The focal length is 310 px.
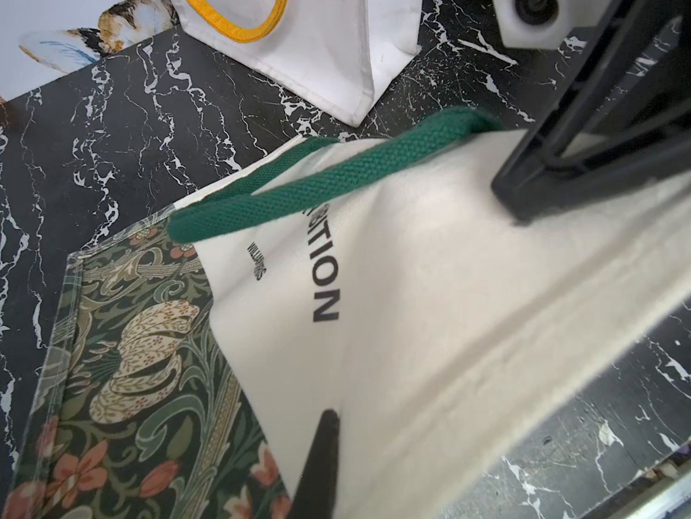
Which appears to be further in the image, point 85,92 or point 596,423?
point 85,92

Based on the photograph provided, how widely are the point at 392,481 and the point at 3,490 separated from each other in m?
0.390

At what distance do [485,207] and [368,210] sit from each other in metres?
0.052

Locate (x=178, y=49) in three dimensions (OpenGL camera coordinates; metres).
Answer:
(-0.243, 0.287, -0.445)

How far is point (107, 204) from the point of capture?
0.362m

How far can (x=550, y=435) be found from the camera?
253 mm

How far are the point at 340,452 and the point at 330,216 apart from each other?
98 mm

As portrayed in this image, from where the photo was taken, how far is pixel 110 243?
345 millimetres

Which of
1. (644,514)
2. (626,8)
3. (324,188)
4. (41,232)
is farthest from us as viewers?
(41,232)

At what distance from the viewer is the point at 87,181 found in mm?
377

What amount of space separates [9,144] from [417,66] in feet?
1.814

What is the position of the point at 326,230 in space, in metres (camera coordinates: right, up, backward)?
(-0.009, 0.013, -0.148)

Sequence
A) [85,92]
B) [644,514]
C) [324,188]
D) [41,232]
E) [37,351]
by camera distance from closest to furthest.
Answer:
1. [324,188]
2. [644,514]
3. [37,351]
4. [41,232]
5. [85,92]

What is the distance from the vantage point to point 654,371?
10.32 inches

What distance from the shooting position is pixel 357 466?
7.1cm

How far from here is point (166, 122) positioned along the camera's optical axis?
1.309 feet

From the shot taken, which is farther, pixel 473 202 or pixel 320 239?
pixel 320 239

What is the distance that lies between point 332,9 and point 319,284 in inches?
10.86

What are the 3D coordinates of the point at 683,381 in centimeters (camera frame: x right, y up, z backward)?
(27.8, -9.3, -25.8)

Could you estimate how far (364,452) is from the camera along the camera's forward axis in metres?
0.075

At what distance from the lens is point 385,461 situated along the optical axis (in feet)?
0.241

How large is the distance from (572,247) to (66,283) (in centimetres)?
43.6

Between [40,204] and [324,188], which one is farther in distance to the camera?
[40,204]
